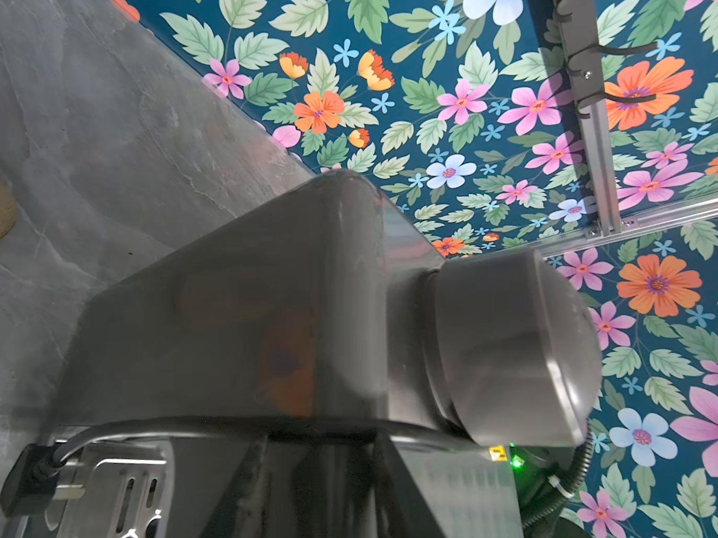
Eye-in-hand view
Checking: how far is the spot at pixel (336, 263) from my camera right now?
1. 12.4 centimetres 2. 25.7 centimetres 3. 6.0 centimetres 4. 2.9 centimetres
1

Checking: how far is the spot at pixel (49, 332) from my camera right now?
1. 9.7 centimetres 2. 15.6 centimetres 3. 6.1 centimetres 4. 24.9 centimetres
4

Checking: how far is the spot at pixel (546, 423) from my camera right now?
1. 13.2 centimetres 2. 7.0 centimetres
1

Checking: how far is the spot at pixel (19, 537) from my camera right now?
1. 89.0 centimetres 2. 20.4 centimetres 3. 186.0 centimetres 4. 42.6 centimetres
2

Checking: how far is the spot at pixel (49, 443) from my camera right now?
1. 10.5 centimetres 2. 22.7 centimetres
2

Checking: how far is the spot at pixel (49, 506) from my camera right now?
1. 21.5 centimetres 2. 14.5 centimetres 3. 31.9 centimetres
1

